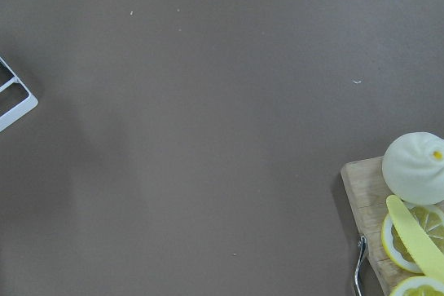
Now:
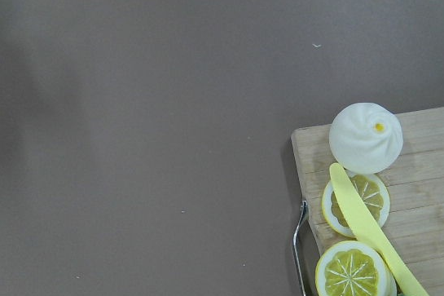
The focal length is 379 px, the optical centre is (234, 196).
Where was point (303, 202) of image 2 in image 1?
[361, 238]
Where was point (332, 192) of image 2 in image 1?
[392, 226]
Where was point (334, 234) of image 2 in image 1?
[399, 270]
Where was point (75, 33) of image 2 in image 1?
[121, 86]
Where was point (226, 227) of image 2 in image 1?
[281, 268]
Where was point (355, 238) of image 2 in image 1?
[423, 273]
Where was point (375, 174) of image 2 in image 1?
[435, 205]
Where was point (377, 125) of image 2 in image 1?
[435, 153]
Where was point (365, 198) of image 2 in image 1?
[427, 230]
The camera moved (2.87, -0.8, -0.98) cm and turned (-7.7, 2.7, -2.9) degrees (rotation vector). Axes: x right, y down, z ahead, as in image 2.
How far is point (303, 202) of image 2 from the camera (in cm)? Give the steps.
In image 1: (361, 238)
Lens distortion: small
Corrected for the turn = (361, 238) rotated by (7.7, -2.7, 2.9) degrees = (340, 192)
Parallax in x = 340 - 303 = 37 px
Pixels from centre = 340 - 234 = 106 px
Depth = (focal length × move right - pixels from centre × move ahead) / parallax = (379 × 2.87 - 106 × (-0.98)) / 37 = (1087.73 - (-103.88)) / 37 = 1191.61 / 37 = 32.2 cm
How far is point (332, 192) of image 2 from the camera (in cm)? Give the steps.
In image 1: (392, 226)
Lens distortion: small
Corrected for the turn = (392, 226) rotated by (7.7, -2.7, 2.9) degrees = (371, 182)
Parallax in x = 371 - 332 = 39 px
Pixels from centre = 371 - 234 = 137 px
Depth = (focal length × move right - pixels from centre × move ahead) / parallax = (379 × 2.87 - 137 × (-0.98)) / 39 = (1087.73 - (-134.26)) / 39 = 1221.99 / 39 = 31.3 cm
